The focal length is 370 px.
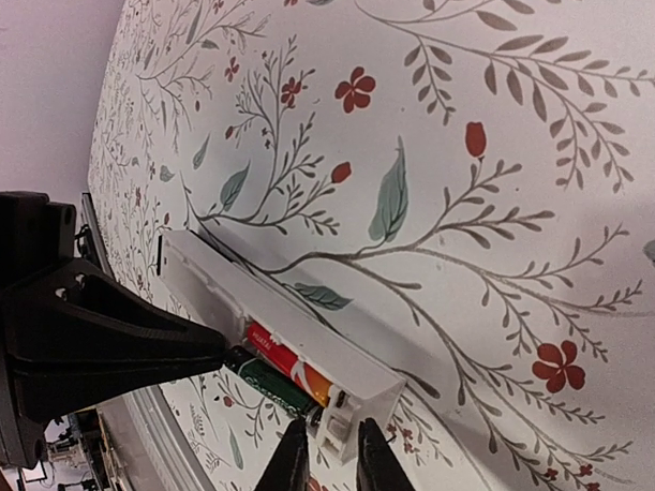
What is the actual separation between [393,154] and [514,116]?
3.9 cm

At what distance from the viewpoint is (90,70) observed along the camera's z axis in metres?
0.488

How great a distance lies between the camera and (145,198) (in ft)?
0.923

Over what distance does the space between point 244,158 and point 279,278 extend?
6.0 cm

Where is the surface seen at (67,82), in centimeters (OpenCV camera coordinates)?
(-44.5, -27.9, 47.2)

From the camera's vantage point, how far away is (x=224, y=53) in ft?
0.595

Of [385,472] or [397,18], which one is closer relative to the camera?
[385,472]

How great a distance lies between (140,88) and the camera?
0.304 m

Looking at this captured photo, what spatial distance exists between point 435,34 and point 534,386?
10.2cm

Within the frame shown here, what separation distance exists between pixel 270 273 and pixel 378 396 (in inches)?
3.01

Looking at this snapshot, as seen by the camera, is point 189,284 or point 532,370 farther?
point 189,284

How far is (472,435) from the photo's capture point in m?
0.091

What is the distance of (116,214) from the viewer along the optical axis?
369 millimetres

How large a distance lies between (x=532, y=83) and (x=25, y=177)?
0.747 meters

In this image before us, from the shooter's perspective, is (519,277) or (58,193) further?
(58,193)

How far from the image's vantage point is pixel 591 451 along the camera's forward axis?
66 mm

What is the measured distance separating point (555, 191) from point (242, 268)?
0.447 feet

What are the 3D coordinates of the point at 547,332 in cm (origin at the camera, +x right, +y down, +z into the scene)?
(5.4, 2.1, 7.7)

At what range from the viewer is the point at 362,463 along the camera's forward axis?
0.229 ft

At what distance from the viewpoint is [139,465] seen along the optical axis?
416 millimetres

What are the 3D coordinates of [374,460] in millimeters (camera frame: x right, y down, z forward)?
(10, 46, 69)

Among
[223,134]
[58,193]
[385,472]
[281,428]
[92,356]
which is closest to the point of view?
[385,472]

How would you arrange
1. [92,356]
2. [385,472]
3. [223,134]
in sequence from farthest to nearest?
[223,134]
[92,356]
[385,472]
